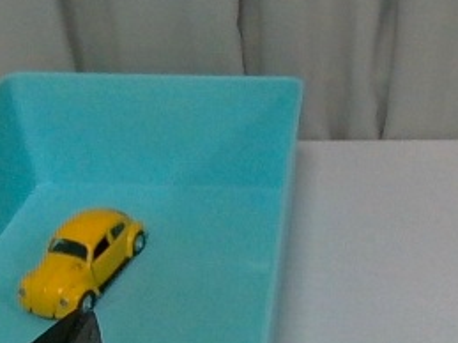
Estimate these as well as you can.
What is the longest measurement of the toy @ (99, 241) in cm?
8.6 cm
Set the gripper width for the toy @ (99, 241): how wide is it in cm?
4.6 cm
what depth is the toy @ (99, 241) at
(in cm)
45.9 cm
